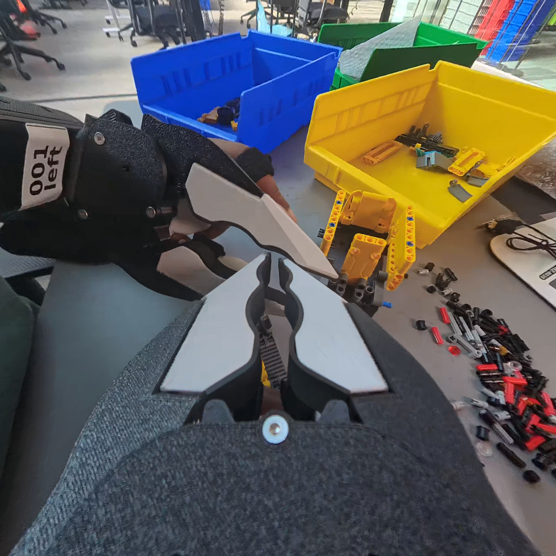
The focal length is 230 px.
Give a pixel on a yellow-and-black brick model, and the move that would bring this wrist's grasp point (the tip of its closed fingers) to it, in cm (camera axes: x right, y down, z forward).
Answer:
(371, 240), offset (7.1, -1.4, 2.4)

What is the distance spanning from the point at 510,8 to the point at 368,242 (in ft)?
17.542

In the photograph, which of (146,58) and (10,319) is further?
(146,58)

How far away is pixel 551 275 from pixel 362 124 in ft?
0.994

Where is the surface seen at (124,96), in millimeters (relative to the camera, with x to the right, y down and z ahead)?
(-1508, -1774, 2285)

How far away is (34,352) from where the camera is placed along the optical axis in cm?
20.0

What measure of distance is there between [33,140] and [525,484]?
0.339 metres

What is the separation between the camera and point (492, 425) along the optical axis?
6.89 inches

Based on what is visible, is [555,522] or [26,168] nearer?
[26,168]

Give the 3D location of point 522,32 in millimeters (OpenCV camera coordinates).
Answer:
(3159, -3174, 3013)

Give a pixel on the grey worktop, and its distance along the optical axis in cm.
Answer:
(105,301), 23.0 cm

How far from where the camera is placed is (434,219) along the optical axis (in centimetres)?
23.6

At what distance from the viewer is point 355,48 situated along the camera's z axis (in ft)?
1.362

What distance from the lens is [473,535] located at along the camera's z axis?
0.038 meters

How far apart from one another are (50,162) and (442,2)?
6320 millimetres

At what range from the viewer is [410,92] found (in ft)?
1.236

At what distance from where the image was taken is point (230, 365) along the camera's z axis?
0.228 ft

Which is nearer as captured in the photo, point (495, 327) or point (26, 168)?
point (26, 168)

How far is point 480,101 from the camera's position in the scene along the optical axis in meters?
0.362
